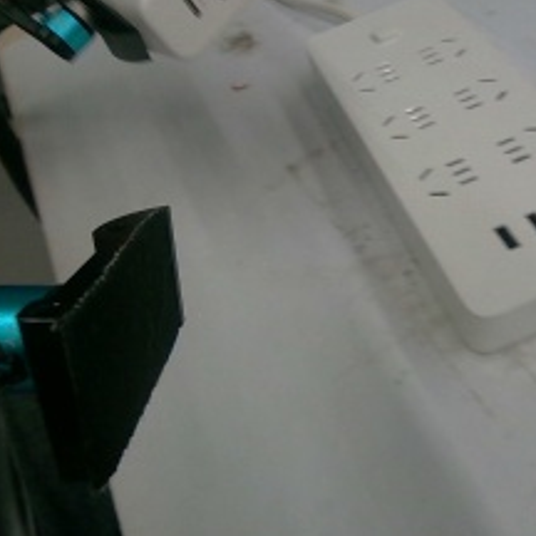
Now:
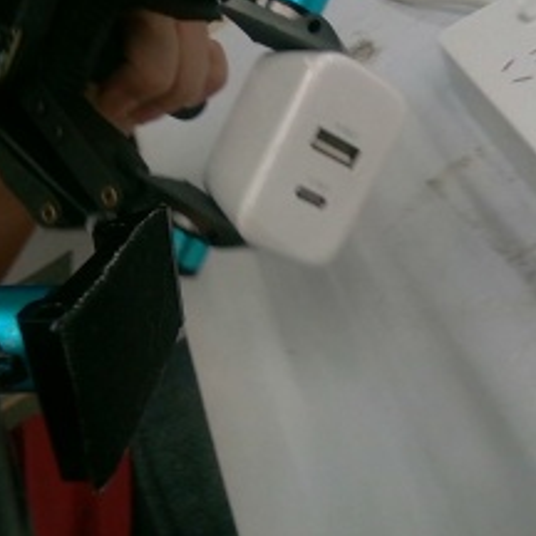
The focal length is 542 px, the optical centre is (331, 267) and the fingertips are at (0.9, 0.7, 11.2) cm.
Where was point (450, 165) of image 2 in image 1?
[308, 153]
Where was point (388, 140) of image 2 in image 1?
[260, 123]
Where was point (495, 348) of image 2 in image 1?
[327, 303]
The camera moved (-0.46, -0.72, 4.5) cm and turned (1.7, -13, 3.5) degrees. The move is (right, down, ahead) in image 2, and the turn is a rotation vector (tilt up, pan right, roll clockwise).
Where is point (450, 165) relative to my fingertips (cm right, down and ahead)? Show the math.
In image 1: (308, 153)
Lens distortion: small
With the camera's turn undone = (308, 153) rotated by (-1.7, 13, -3.5) degrees = (425, 166)
Parallax in x = 425 - 450 = -25 px
Pixels from centre = 425 - 331 = 94 px
Depth = (focal length * move right - pixels from centre * move ahead) / parallax = (542 * (-0.46) - 94 * 4.5) / (-25) = (-249.32 - 423) / (-25) = -672.32 / (-25) = 26.9 cm
Right of the camera = (x - centre x) * depth / focal length = (450 - 331) * 26.9 / 542 = 5.9 cm
Down from the camera = (y - centre y) * depth / focal length = (165 - 267) * 26.9 / 542 = -5.1 cm
From the fingertips = (right, down, depth) - fingertips = (5.9, -5.1, 26.9) - (0.9, 0.7, 11.2) = (5.0, -5.8, 15.7) cm
Is that point where the fingertips would close? no
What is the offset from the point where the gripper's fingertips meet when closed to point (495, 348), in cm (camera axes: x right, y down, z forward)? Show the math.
In image 1: (327, 303)
Lens distortion: small
With the camera's turn undone = (327, 303) rotated by (-1.7, 13, -3.5) degrees = (455, 317)
Parallax in x = 455 - 495 = -40 px
Pixels from centre = 455 - 331 = 124 px
Depth = (focal length * move right - pixels from centre * move ahead) / parallax = (542 * (-0.46) - 124 * 4.5) / (-40) = (-249.32 - 558) / (-40) = -807.32 / (-40) = 20.2 cm
Right of the camera = (x - centre x) * depth / focal length = (495 - 331) * 20.2 / 542 = 6.1 cm
Down from the camera = (y - centre y) * depth / focal length = (348 - 267) * 20.2 / 542 = 3.0 cm
From the fingertips = (right, down, depth) - fingertips = (6.1, 3.0, 20.2) - (0.9, 0.7, 11.2) = (5.2, 2.3, 9.0) cm
Is that point where the fingertips would close? no
